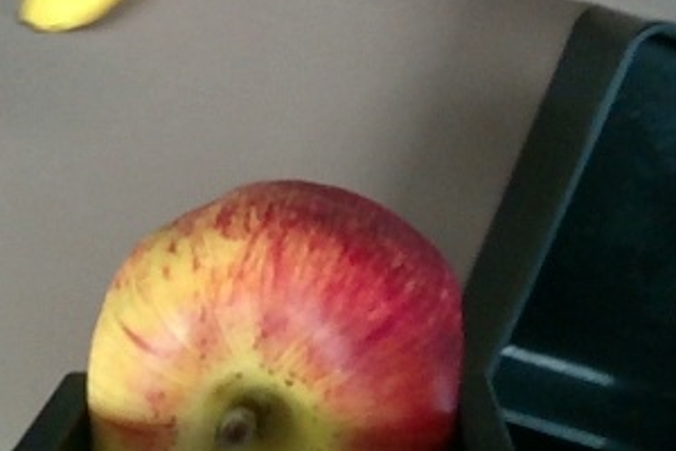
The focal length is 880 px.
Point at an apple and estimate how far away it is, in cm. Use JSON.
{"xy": [278, 391], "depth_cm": 13.4}
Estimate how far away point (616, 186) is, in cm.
43.4
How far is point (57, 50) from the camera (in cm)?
42.6
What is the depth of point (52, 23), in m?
0.391
